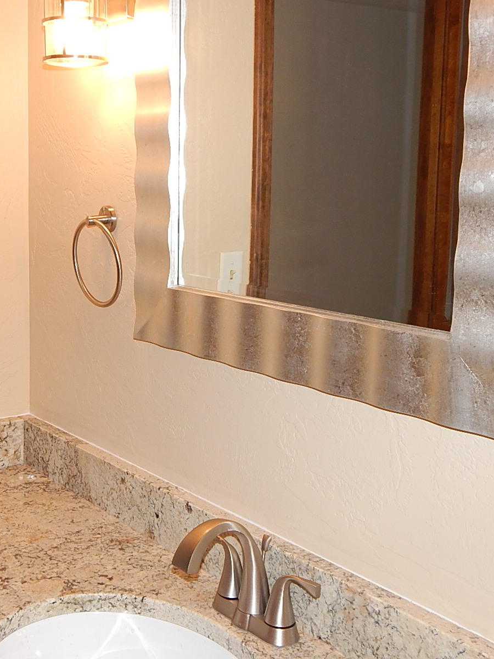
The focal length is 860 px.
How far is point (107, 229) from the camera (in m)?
1.516
